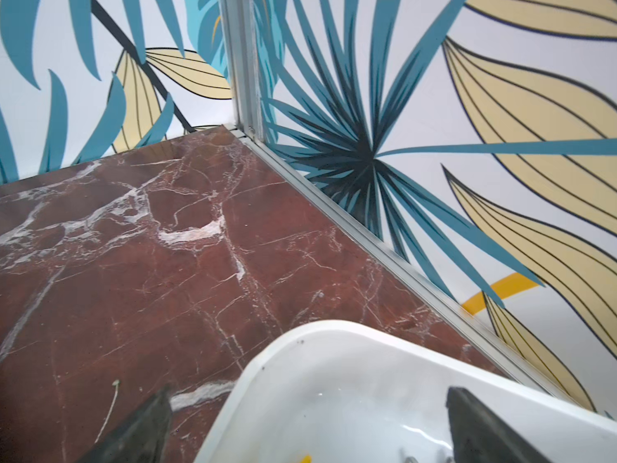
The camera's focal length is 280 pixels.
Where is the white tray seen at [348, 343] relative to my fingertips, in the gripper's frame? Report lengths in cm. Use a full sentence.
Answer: The hand-frame displacement from the fingertips to the white tray seen at [348, 343] is 2.1 cm right, 2.6 cm down and 5.1 cm forward.
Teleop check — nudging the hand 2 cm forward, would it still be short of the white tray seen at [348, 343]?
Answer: Yep
